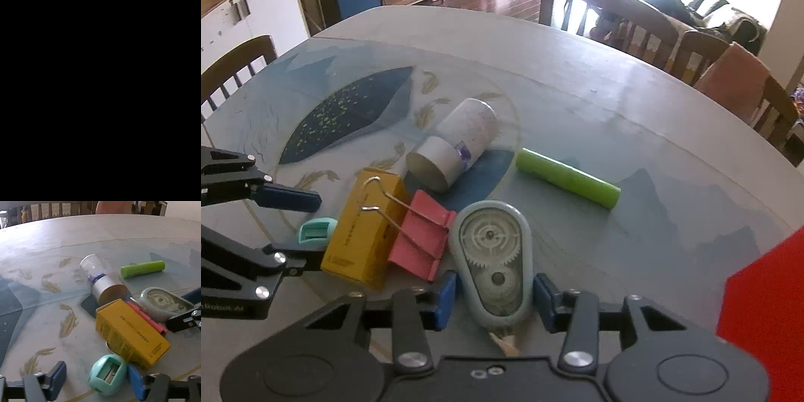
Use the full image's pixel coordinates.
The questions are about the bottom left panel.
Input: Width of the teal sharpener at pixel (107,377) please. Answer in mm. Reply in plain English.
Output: In reality, the teal sharpener at pixel (107,377) is 28mm wide.
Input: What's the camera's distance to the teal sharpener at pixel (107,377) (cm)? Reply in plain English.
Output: The teal sharpener at pixel (107,377) has a depth from the camera of 13.7cm.
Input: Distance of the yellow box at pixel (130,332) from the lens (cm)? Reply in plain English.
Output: The estimated depth of the yellow box at pixel (130,332) from the camera is 15.3cm.
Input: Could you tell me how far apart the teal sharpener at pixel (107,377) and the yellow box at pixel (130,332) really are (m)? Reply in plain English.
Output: Measured in 3D, the distance from the teal sharpener at pixel (107,377) to the yellow box at pixel (130,332) is 0.042m.
